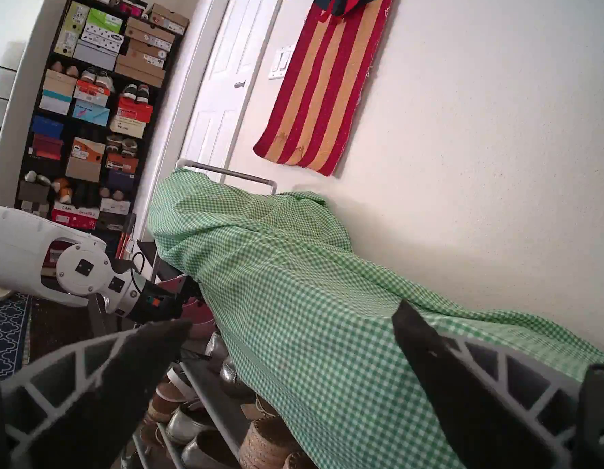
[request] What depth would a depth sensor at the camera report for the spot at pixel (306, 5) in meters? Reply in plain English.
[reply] It's 1.02 m away.
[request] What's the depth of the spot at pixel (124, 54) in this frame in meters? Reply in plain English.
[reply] Depth: 1.88 m.
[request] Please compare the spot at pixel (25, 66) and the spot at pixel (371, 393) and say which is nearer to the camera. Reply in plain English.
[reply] The spot at pixel (371, 393) is in front.
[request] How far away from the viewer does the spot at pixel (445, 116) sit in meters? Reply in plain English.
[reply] Close to 0.61 m.
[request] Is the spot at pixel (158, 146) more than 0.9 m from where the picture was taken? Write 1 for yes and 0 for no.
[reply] 1
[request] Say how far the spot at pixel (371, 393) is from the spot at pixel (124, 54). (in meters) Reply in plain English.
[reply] It's about 2.36 m.
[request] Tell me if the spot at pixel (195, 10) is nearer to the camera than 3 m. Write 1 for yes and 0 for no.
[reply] 1
